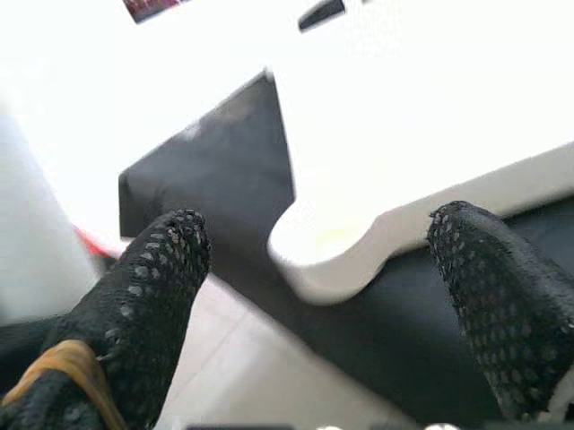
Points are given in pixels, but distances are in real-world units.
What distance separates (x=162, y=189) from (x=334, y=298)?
31.0 centimetres

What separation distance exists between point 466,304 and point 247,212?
268 millimetres

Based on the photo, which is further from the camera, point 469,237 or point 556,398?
point 469,237

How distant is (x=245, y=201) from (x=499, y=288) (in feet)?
0.98

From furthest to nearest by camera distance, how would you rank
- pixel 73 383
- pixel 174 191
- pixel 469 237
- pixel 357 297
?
pixel 174 191 → pixel 357 297 → pixel 469 237 → pixel 73 383

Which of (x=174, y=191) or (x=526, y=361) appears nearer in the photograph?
(x=526, y=361)

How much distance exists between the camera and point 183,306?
0.08 m

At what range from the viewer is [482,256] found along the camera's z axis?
75mm

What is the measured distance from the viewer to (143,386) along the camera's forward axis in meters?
0.06

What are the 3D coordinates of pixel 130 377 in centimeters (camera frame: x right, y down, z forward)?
(-2.6, 2.8, 5.9)

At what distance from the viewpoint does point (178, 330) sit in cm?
7.5

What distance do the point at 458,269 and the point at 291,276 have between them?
143 mm

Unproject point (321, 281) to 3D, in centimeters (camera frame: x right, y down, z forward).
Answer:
(2.0, 4.2, 20.8)

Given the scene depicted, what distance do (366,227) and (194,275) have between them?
0.453 ft

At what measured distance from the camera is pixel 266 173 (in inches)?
15.30

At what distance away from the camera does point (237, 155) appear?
45.7cm

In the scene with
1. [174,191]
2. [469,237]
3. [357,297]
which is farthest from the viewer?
[174,191]

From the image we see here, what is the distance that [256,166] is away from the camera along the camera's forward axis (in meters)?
0.41

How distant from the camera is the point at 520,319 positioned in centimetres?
6.3

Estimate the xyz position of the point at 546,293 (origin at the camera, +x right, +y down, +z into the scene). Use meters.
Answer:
(0.044, 0.014, 0.060)

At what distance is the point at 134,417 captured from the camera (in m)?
0.06

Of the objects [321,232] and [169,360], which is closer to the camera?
[169,360]
